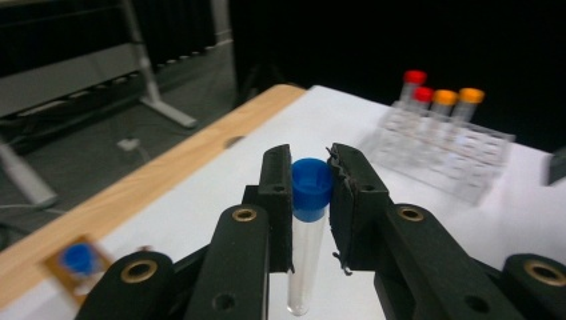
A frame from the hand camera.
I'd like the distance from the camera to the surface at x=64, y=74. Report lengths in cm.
About 138 cm.
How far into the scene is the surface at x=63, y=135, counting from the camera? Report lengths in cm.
About 157 cm.
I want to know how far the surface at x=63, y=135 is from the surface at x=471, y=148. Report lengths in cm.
About 187 cm.
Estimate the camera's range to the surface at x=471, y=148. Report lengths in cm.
About 39 cm.
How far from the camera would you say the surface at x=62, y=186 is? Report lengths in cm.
About 128 cm.
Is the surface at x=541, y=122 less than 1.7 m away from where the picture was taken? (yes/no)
Yes.
